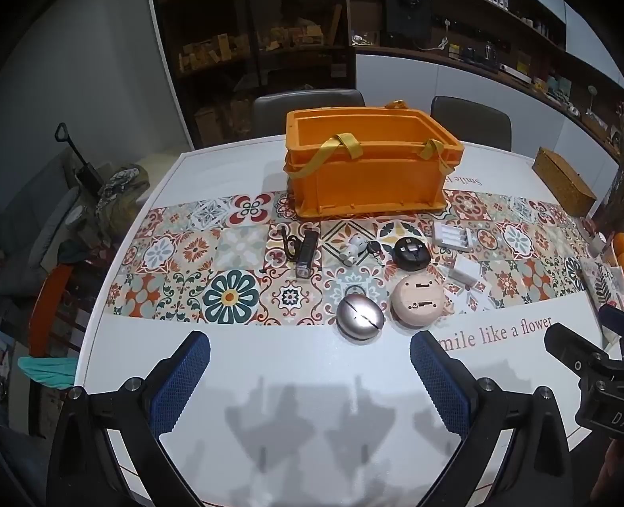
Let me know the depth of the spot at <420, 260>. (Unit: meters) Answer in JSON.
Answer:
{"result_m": 0.337}
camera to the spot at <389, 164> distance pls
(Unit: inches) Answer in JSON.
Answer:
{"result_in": 13.8}
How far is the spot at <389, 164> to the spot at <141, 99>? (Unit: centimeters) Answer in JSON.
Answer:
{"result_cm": 166.6}
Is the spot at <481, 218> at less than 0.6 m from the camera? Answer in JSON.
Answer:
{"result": true}
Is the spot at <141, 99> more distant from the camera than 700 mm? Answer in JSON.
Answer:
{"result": true}
